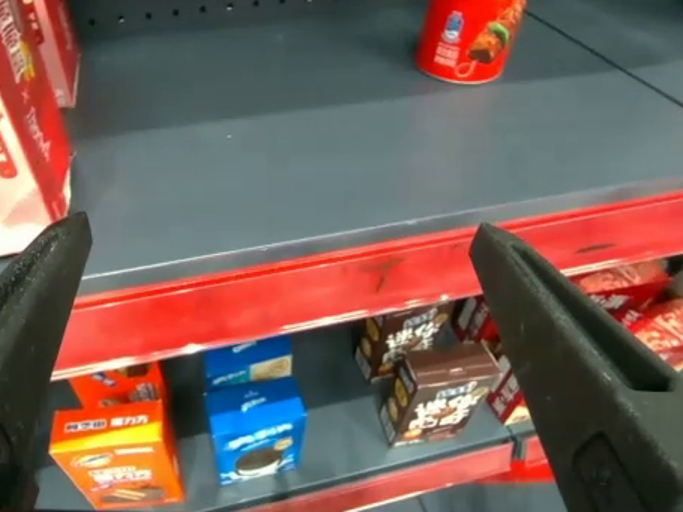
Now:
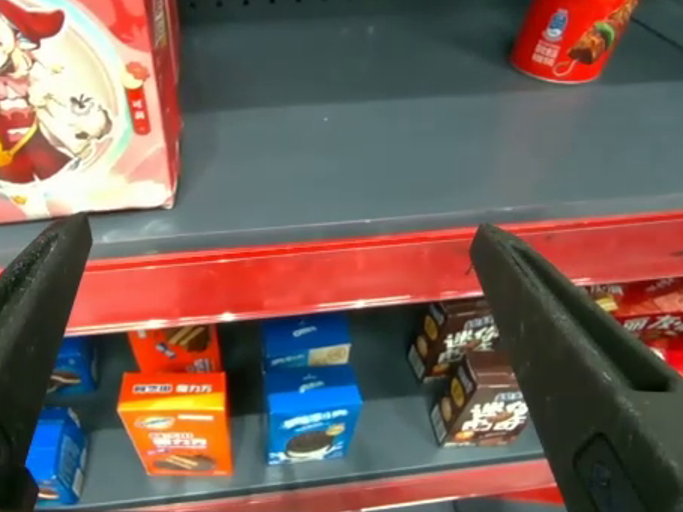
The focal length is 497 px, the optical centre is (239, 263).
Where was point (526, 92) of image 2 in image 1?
[431, 95]
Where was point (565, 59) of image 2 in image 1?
[465, 60]
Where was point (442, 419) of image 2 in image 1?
[390, 420]
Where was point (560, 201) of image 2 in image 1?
[463, 210]
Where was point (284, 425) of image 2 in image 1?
[229, 446]
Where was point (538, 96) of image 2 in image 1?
[443, 99]
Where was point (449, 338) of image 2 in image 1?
[390, 338]
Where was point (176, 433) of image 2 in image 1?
[116, 467]
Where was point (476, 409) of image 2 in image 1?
[420, 408]
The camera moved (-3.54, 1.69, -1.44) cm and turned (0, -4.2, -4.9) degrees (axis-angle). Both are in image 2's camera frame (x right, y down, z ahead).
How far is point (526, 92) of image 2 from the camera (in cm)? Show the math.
Same point in image 1: (431, 95)
Lens distortion: small
Corrected for the turn = (431, 95) rotated by (0, 4.2, 4.9) degrees = (488, 109)
Shift in x = 488 - 526 = -38 px
Pixels from centre = 488 - 239 = 249 px
Depth = (focal length · move right - pixels from centre · move ahead) / shift = (497 · (-3.54) - 249 · (-1.44)) / (-38) = (-1759.38 - (-358.56)) / (-38) = -1400.82 / (-38) = 36.9 cm
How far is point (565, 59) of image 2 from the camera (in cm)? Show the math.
Same point in image 1: (465, 60)
Lens distortion: small
Corrected for the turn = (465, 60) rotated by (0, 4.2, 4.9) degrees = (528, 75)
Shift in x = 528 - 565 = -37 px
Pixels from centre = 528 - 239 = 289 px
Depth = (focal length · move right - pixels from centre · move ahead) / shift = (497 · (-3.54) - 289 · (-1.44)) / (-37) = (-1759.38 - (-416.16)) / (-37) = -1343.22 / (-37) = 36.3 cm
